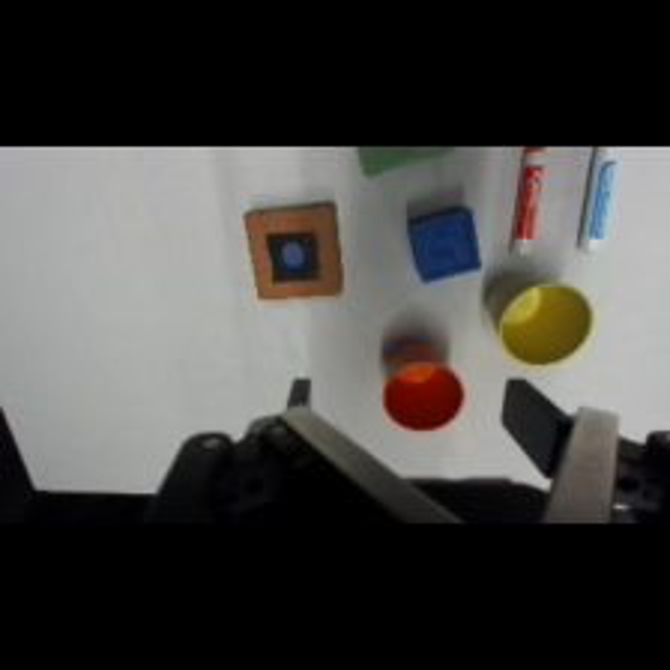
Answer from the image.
true width of the block at pixel [444, 246]: 6 cm
the block at pixel [444, 246] depth estimate: 34 cm
